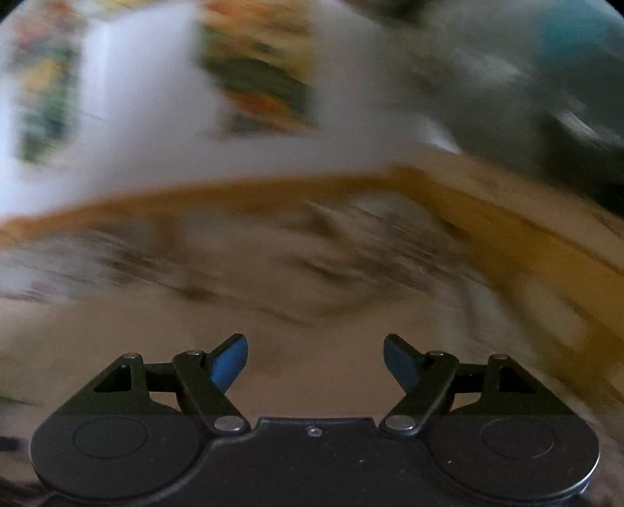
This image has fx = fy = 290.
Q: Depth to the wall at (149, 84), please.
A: 0.48 metres
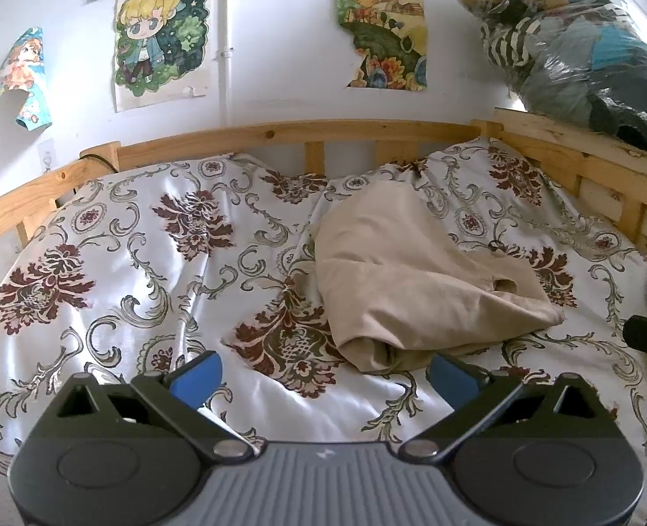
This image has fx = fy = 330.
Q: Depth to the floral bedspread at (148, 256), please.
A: 0.43 metres
